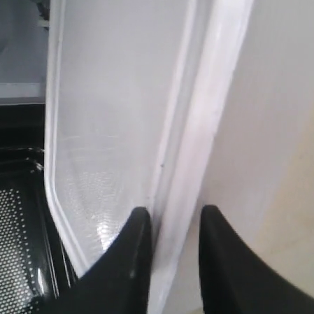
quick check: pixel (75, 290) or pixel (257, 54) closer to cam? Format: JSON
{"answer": "pixel (75, 290)"}
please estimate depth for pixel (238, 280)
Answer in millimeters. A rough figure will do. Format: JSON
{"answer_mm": 74}
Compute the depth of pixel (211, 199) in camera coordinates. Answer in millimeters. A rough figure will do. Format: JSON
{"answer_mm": 166}
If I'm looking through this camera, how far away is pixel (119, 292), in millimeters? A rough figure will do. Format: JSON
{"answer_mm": 70}
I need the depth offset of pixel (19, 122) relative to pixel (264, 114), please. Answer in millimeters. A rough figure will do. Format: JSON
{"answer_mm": 107}
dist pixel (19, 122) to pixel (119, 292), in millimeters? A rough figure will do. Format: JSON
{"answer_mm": 216}
